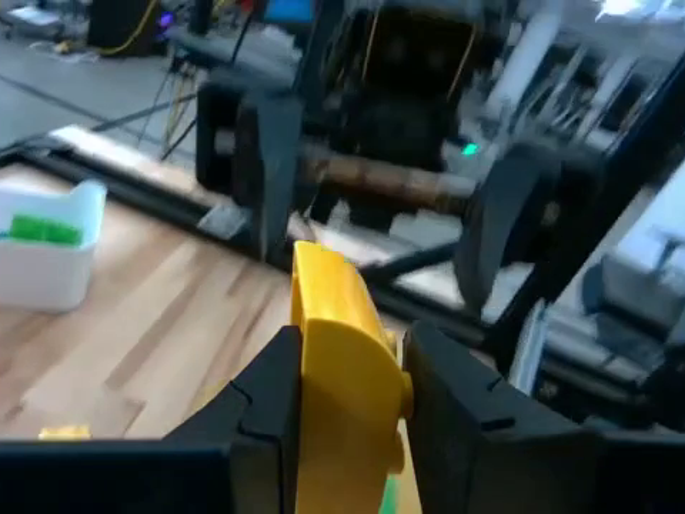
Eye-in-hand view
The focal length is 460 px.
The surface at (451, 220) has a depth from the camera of 23.5 cm.
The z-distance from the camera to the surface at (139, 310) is 47.5 cm.
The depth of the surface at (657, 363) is 68.0 cm.
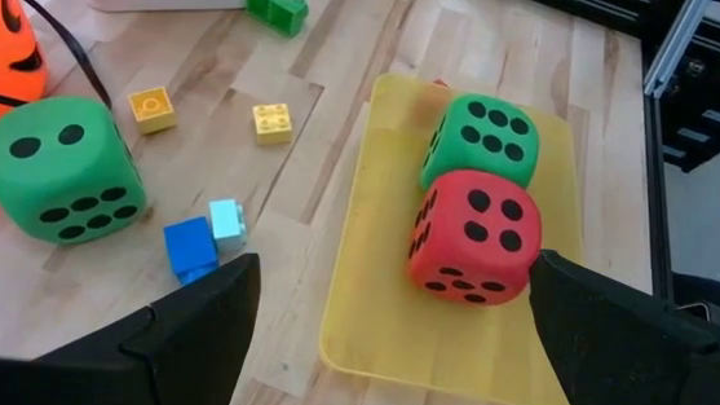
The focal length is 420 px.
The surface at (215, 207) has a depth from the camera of 32.5 cm.
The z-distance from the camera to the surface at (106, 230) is 32.5 cm.
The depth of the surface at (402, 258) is 36.7 cm.
